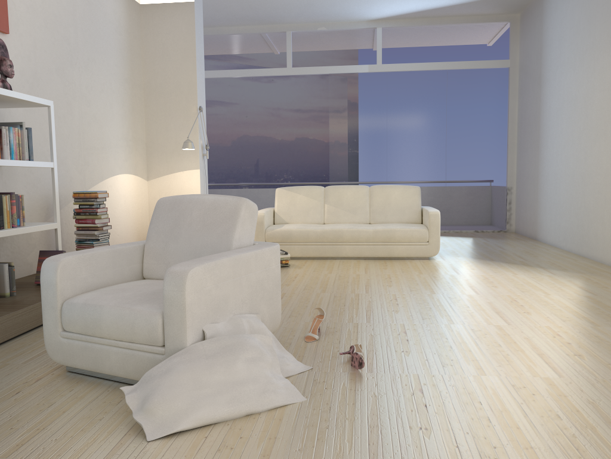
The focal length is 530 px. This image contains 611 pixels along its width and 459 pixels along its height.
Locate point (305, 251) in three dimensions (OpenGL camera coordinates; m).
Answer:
(0.00, -0.26, -6.22)

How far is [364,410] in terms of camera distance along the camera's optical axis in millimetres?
2143

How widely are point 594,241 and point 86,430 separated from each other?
5.62m

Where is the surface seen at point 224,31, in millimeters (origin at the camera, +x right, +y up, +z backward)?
(-1415, 3436, -9191)

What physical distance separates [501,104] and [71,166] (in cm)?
683

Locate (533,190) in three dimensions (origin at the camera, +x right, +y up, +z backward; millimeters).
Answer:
(3438, 590, -7991)

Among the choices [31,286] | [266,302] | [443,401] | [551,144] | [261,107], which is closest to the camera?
[443,401]

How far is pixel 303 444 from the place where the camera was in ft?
6.15

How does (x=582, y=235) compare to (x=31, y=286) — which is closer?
(x=31, y=286)

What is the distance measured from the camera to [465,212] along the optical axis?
9073 mm

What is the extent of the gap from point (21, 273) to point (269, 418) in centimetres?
320

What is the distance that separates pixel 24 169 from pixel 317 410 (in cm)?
352

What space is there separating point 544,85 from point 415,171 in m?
2.43

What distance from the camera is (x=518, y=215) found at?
28.7 feet

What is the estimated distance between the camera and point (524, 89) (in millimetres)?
8388

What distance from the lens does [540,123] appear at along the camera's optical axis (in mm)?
7632

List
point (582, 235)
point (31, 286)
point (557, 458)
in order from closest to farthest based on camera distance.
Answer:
point (557, 458) < point (31, 286) < point (582, 235)

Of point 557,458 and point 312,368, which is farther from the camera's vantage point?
point 312,368

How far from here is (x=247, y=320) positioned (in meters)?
2.58

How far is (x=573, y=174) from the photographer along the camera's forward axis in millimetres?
6466

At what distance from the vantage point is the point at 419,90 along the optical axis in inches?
353

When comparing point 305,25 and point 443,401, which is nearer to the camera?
point 443,401

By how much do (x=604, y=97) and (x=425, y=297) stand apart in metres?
3.30
